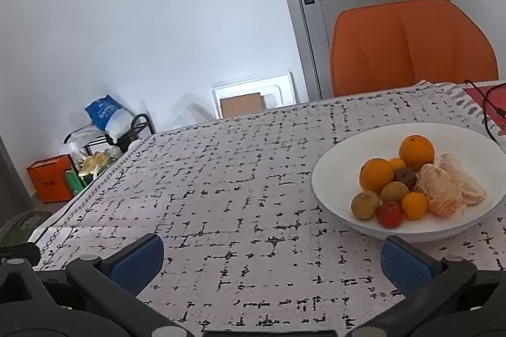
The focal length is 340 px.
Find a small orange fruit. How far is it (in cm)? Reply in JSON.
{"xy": [414, 205], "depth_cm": 28.3}
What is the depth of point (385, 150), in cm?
38.8
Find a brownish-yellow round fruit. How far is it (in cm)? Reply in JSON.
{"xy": [365, 205], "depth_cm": 30.0}
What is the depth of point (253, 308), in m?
0.252
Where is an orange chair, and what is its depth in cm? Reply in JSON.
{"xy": [411, 47], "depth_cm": 84.4}
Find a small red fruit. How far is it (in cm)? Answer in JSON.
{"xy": [391, 215], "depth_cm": 28.3}
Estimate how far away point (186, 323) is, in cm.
25.0
